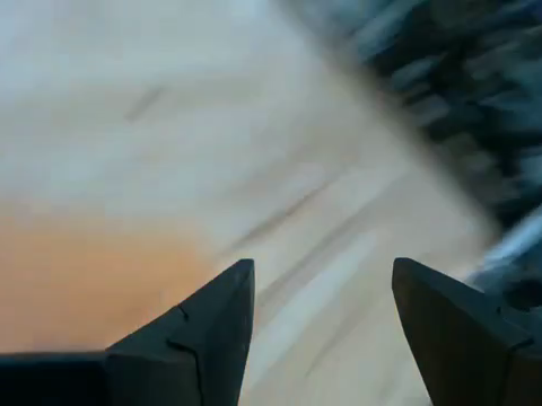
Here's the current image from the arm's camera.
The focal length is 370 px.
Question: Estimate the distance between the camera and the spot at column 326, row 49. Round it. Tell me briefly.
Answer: Close to 0.53m.

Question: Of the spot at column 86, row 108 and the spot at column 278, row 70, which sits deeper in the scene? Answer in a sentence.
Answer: I'd go with the spot at column 278, row 70.

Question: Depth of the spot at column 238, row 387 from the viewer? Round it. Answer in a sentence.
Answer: I'd say 0.09m.

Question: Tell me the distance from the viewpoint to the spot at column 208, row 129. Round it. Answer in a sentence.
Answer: The spot at column 208, row 129 sits about 0.33m away.

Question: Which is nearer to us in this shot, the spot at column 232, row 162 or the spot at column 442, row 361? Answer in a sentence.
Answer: The spot at column 442, row 361 is closer to the camera.

